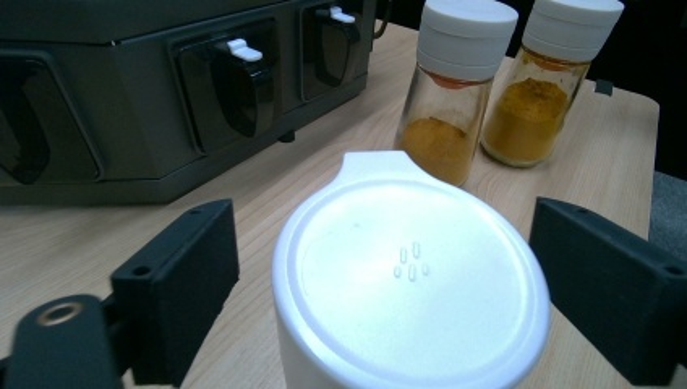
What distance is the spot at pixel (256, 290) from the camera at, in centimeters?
22.4 centimeters
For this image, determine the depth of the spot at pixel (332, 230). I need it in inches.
3.1 inches
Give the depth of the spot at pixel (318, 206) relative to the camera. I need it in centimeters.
8.3 centimeters
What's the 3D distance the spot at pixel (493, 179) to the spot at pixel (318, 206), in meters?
0.289 meters
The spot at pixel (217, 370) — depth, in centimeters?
18.4 centimeters
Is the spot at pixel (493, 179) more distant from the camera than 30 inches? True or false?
false
